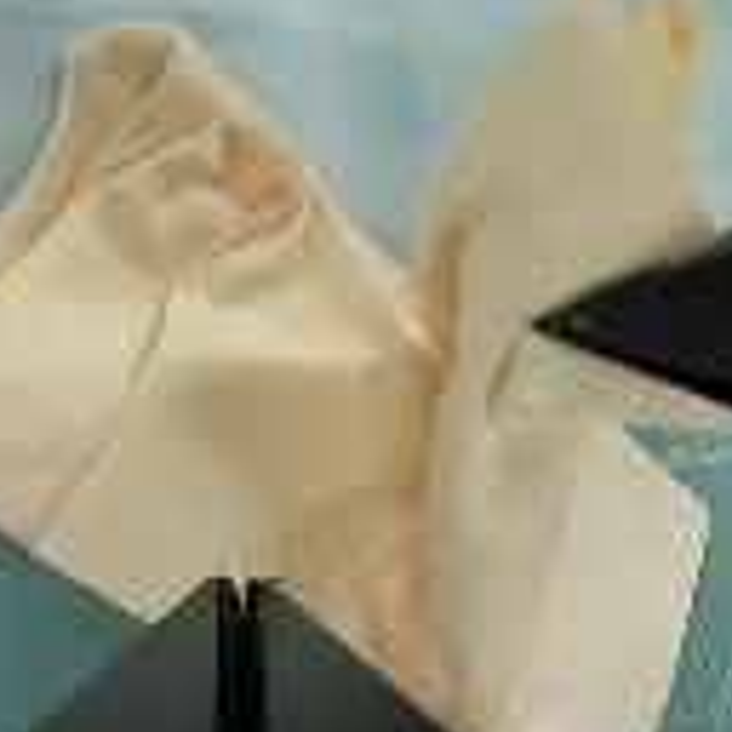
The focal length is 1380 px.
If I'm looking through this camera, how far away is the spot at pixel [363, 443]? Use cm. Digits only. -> 48.8
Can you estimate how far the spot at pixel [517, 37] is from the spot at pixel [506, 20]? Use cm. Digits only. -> 0.9
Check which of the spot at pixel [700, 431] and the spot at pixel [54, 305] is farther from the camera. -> spot at pixel [700, 431]
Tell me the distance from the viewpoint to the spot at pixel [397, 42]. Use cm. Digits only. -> 55.3
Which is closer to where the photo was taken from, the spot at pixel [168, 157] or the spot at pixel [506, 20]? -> spot at pixel [168, 157]
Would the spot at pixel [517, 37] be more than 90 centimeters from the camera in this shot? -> no
